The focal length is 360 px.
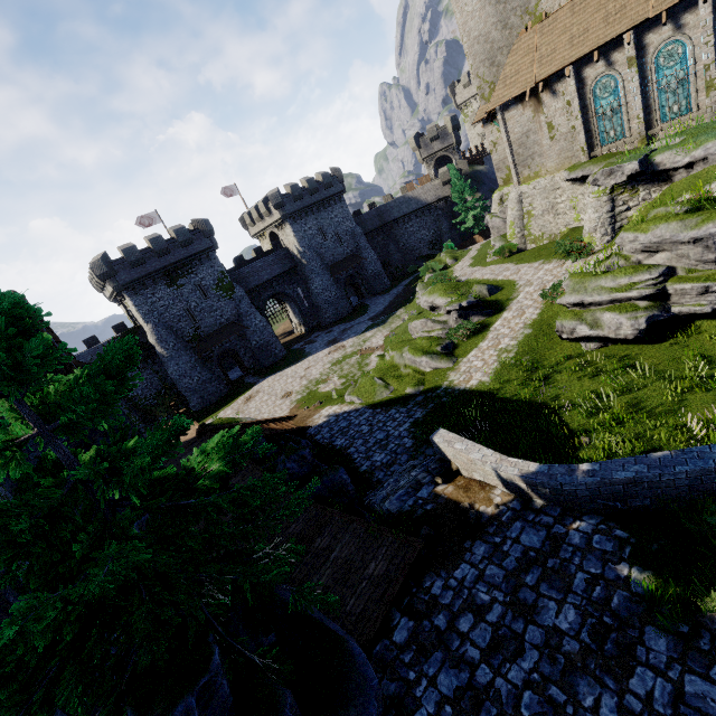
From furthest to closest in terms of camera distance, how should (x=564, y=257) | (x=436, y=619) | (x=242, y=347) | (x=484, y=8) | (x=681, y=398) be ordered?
(x=242, y=347) > (x=484, y=8) > (x=564, y=257) > (x=681, y=398) > (x=436, y=619)

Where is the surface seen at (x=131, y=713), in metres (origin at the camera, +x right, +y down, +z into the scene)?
(-2.46, 3.86, 3.89)

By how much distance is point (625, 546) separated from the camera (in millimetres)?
6027

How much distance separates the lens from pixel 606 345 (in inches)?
564

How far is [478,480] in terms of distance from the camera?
28.2 ft

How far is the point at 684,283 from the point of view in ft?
40.1

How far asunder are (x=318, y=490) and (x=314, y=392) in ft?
55.9

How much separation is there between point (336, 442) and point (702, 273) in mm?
15049

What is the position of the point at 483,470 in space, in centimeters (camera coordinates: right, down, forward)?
(292, 261, 830)

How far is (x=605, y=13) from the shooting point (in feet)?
65.6

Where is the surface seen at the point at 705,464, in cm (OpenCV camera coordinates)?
(585, 180, 603)

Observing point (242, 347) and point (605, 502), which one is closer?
point (605, 502)

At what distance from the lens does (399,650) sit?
610cm

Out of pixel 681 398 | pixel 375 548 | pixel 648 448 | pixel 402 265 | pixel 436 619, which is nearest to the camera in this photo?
pixel 436 619

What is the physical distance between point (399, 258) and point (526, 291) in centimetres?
3643

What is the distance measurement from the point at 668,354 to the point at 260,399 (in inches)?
1096

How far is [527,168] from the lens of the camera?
26.5m

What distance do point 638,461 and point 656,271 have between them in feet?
31.3

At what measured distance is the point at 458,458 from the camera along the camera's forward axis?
905 centimetres

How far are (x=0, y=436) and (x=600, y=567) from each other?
8.77m

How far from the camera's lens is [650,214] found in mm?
13977

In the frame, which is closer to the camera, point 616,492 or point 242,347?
point 616,492
